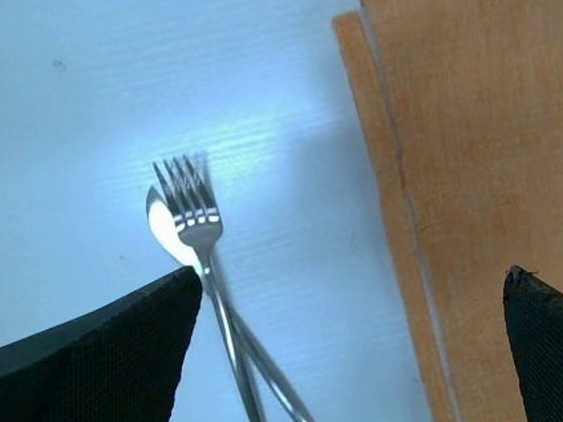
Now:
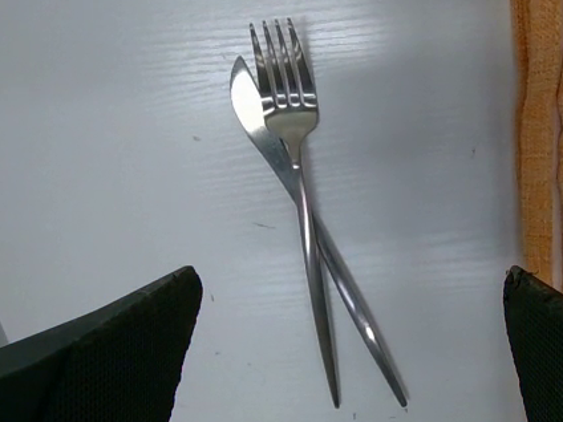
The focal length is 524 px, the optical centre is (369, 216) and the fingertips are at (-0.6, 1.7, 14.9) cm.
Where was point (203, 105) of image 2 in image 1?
[125, 229]
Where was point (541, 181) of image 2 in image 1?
[406, 254]
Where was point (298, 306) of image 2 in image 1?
[227, 392]
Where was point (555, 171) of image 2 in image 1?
[416, 245]
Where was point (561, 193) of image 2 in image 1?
[424, 262]
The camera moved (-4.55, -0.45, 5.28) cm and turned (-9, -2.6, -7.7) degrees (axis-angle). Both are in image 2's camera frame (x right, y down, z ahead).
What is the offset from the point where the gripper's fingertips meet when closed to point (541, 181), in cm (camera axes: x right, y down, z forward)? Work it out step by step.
Same point in image 1: (406, 254)
Lens distortion: small
Corrected for the turn = (406, 254) rotated by (9, 2.6, 7.7) degrees = (430, 178)
Shift in x = 430 - 541 = -111 px
Pixels from centre = 430 - 369 = 61 px
Depth = (focal length · move right - pixels from centre · move ahead) / shift = (524 · (-4.55) - 61 · 5.28) / (-111) = (-2384.2 - 322.08) / (-111) = -2706.28 / (-111) = 24.4 cm
Right of the camera = (x - centre x) · depth / focal length = (541 - 369) · 24.4 / 524 = 8.0 cm
Down from the camera = (y - centre y) · depth / focal length = (181 - 216) · 24.4 / 524 = -1.6 cm
From the fingertips = (right, down, depth) - fingertips = (8.0, -1.6, 24.4) - (-0.6, 1.7, 14.9) = (8.6, -3.3, 9.5) cm
Between the fingers? no
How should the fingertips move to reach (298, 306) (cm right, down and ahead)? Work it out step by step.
Same point in image 1: (227, 392)
Lens distortion: small
Corrected for the turn = (227, 392) rotated by (9, 2.6, 7.7) degrees = (241, 285)
Shift in x = 241 - 298 = -57 px
Pixels from centre = 241 - 369 = -128 px
Depth = (focal length · move right - pixels from centre · move ahead) / shift = (524 · (-4.55) - (-128) · 5.28) / (-57) = (-2384.2 - (-675.84)) / (-57) = -1708.36 / (-57) = 30.0 cm
Right of the camera = (x - centre x) · depth / focal length = (298 - 369) · 30.0 / 524 = -4.1 cm
Down from the camera = (y - centre y) · depth / focal length = (306 - 216) · 30.0 / 524 = 5.2 cm
From the fingertips = (right, down, depth) - fingertips = (-4.1, 5.2, 30.0) - (-0.6, 1.7, 14.9) = (-3.5, 3.5, 15.1) cm
Between the fingers? no
